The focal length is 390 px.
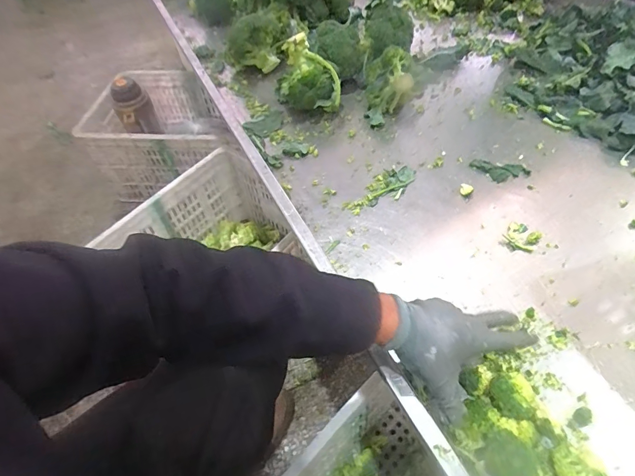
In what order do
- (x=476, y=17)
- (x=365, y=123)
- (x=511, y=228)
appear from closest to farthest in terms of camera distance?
(x=511, y=228), (x=365, y=123), (x=476, y=17)

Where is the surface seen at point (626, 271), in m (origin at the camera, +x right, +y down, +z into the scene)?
(0.459, 0.049, 0.579)

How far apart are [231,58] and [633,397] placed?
1015 millimetres

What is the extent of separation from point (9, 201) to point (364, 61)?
1.309 meters

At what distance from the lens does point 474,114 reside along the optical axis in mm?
838

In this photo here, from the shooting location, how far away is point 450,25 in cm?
110.8

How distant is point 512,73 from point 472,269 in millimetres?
584

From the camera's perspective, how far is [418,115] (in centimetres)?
85.3

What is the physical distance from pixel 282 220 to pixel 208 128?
1.365 feet

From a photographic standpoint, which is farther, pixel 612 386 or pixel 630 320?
pixel 630 320

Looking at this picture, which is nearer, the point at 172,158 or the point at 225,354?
the point at 225,354

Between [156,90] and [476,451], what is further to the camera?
[156,90]

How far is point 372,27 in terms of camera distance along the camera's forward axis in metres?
0.931

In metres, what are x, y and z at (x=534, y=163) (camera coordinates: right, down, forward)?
(0.408, -0.141, 0.733)

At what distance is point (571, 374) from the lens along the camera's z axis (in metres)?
0.491

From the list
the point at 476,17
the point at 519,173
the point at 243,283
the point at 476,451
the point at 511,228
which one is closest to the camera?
the point at 243,283

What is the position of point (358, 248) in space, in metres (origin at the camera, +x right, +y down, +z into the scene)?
(0.068, 0.018, 0.643)

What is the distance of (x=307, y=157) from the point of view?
2.602 feet

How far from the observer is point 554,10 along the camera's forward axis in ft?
3.511

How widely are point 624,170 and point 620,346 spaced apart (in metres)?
0.380

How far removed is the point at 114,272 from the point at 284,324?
15.7 cm

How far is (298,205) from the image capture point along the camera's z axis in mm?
705

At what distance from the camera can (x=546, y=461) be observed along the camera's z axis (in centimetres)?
42.0
